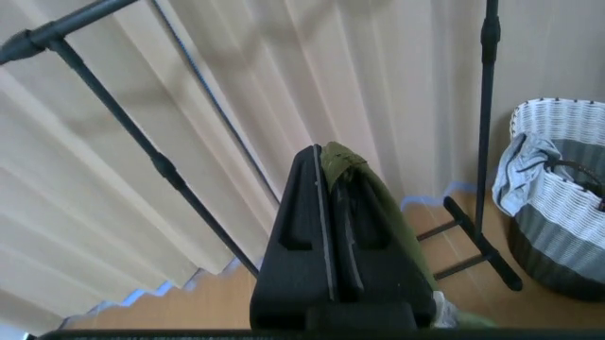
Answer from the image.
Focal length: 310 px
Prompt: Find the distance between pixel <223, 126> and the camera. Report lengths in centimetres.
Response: 87.0 centimetres

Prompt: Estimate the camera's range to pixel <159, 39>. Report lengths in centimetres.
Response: 71.4 centimetres

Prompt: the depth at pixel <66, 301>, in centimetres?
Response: 140.6 centimetres

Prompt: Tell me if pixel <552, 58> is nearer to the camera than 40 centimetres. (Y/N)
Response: N

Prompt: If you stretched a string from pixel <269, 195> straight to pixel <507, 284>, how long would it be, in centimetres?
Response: 82.5 centimetres

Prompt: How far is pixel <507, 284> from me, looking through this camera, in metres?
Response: 0.973 metres

